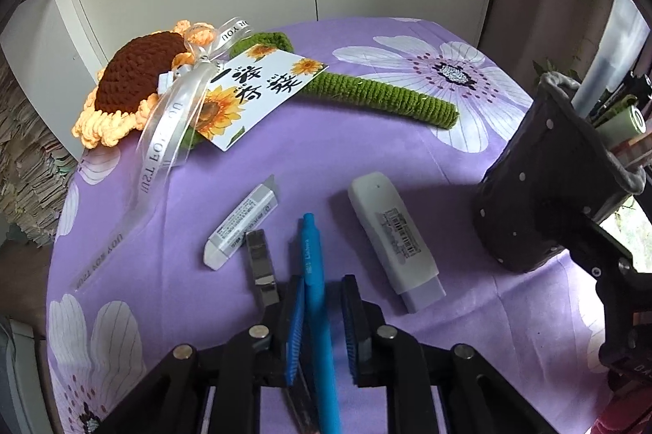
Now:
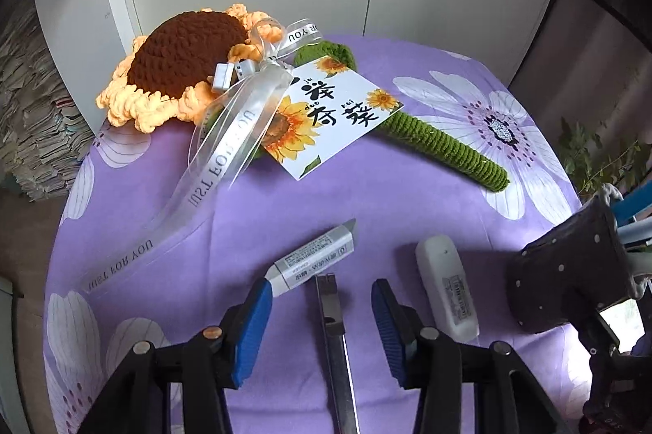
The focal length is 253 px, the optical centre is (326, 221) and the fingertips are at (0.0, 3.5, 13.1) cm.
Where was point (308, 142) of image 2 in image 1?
[235, 118]
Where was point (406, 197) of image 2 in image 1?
[341, 148]
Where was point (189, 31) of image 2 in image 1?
[136, 54]
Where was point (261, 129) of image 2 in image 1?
[190, 115]
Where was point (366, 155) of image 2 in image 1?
[300, 120]
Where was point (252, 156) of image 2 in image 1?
[189, 141]
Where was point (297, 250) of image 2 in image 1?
[226, 220]
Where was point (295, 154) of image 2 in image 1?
[223, 130]
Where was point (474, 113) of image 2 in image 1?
[421, 64]
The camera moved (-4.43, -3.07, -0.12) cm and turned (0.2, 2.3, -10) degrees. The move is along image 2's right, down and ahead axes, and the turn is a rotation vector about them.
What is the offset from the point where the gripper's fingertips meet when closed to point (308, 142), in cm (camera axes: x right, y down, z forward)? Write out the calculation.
Same point in image 1: (235, 118)
Lens distortion: too large to triangulate
Depth by eye ≈ 15.4 cm
Right of the camera ≈ -1.1 cm
Down from the camera ≈ -5.0 cm
From the fingertips = (right, down, depth) - fingertips = (-1.1, -5.0, 15.4) - (0.0, 3.5, 13.1) = (-1.1, -8.5, 2.3) cm
Between the fingers? no
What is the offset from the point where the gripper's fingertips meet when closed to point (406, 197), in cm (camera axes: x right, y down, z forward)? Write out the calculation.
Same point in image 1: (341, 148)
Lens distortion: small
Without the rotation = (341, 148) rotated by (-0.2, -2.3, 10) degrees = (343, 152)
Parallax in x = 343 - 406 = -63 px
Pixels from centre = 343 - 326 = 17 px
Depth = (focal length × move right - pixels from centre × move ahead) / parallax = (253 × (-4.43) - 17 × (-0.12)) / (-63) = (-1120.79 - (-2.04)) / (-63) = -1118.75 / (-63) = 17.8 cm
Right of the camera ≈ 5.9 cm
Down from the camera ≈ -1.8 cm
From the fingertips = (right, down, depth) - fingertips = (5.9, -1.8, 17.8) - (0.0, 3.5, 13.1) = (5.9, -5.3, 4.7) cm
Between the fingers? no
